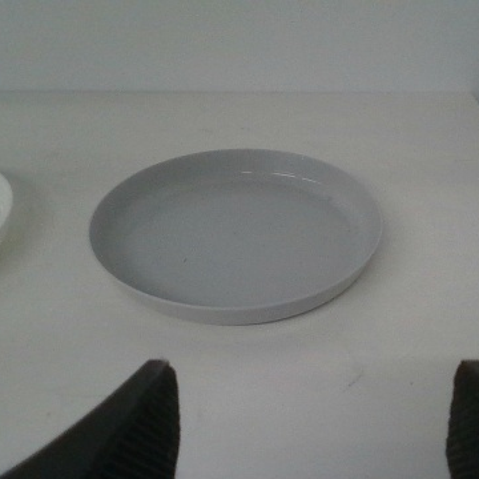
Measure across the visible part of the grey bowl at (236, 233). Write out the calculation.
Real span ≈ 18.4 cm
Edges: (89, 237), (382, 237)
Span in the image = 382 − 89 = 293 px
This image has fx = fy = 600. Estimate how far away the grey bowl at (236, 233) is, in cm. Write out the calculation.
Depth = focal length × real span / span in the image = 600 × 18.4 / 293 = 37.7 cm
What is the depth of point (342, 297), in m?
0.359
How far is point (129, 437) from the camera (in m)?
0.086
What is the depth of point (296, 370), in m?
0.313
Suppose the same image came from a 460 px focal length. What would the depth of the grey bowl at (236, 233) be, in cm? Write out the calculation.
Depth = focal length × real span / span in the image = 460 × 18.4 / 293 = 28.9 cm
